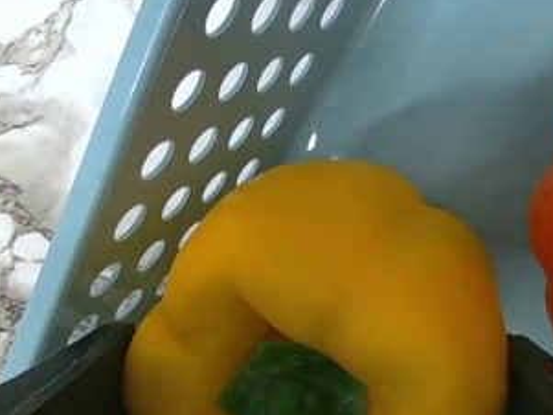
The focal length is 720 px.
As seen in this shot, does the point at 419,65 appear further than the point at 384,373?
Yes

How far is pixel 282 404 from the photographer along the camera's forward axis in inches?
4.58

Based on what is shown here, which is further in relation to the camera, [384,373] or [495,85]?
[495,85]

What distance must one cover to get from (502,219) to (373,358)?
8.3cm

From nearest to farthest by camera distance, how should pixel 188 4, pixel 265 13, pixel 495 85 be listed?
pixel 188 4 → pixel 265 13 → pixel 495 85

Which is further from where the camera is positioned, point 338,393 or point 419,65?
point 419,65

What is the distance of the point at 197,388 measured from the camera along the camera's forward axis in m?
0.123

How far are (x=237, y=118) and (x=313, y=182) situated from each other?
1.36 inches

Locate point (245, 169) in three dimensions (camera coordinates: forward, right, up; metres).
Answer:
(0.179, -0.007, 0.009)

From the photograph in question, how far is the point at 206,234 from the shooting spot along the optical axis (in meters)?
0.124

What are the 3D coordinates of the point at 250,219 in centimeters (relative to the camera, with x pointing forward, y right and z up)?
(12.0, -0.4, -0.2)

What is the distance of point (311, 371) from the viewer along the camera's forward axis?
0.121 meters

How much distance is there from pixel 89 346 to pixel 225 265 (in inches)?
1.24

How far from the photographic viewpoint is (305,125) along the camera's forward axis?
19.3cm

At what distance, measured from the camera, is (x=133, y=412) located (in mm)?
130

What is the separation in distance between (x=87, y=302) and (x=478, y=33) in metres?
0.107

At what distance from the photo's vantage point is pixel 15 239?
0.835 feet

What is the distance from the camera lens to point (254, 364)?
0.406ft

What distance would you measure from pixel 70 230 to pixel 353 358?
0.055 m

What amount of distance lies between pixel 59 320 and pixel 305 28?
0.253 ft

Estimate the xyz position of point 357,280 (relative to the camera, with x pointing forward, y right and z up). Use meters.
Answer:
(0.113, 0.013, -0.012)

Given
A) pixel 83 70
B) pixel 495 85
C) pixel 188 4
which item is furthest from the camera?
pixel 83 70

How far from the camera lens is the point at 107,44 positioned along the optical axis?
217 mm
